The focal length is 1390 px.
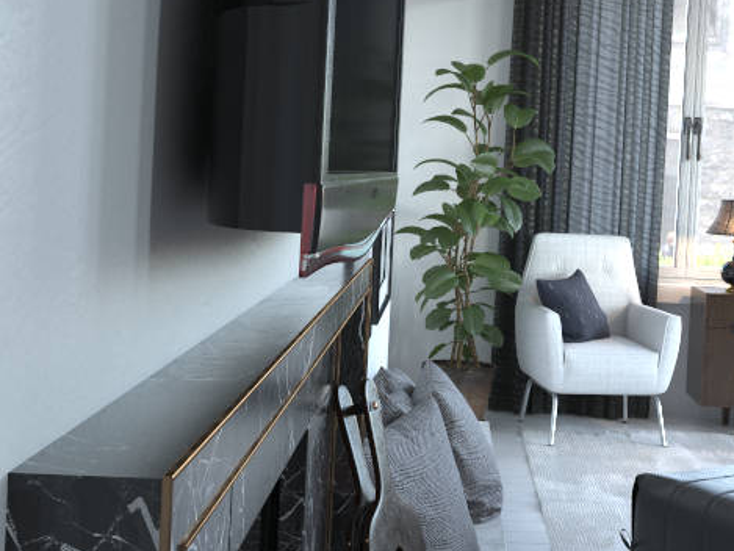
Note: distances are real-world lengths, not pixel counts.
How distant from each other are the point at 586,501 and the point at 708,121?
7.71ft

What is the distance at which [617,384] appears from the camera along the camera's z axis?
551 cm

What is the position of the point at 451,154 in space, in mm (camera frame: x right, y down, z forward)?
(384, -551, 6273)

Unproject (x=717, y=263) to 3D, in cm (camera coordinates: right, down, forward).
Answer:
(161, -5, 626)

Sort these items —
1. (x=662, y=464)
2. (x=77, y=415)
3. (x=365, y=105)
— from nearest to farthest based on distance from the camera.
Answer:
(x=77, y=415), (x=365, y=105), (x=662, y=464)

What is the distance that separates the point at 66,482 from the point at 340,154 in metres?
0.50

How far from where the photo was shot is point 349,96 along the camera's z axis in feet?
3.94

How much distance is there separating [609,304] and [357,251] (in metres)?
4.70

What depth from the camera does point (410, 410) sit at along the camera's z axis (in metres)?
3.38

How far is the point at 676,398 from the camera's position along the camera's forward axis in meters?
6.29

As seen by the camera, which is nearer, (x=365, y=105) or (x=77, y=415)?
(x=77, y=415)

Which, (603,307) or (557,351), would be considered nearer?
(557,351)

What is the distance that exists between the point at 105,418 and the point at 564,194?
5391mm

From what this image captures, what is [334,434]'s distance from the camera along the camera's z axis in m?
2.30

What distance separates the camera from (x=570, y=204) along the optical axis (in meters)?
6.14

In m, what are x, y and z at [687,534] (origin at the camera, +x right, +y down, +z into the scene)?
(0.73, 0.59, 3.14)

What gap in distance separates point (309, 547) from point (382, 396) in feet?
4.63

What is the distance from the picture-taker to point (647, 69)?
19.9ft

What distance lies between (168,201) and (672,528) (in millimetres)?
2390

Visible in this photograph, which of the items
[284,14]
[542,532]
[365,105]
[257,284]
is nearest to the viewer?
[284,14]

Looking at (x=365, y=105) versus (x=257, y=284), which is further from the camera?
(x=257, y=284)

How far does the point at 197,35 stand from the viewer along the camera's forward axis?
3.68 ft

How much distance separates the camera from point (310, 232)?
3.10 ft
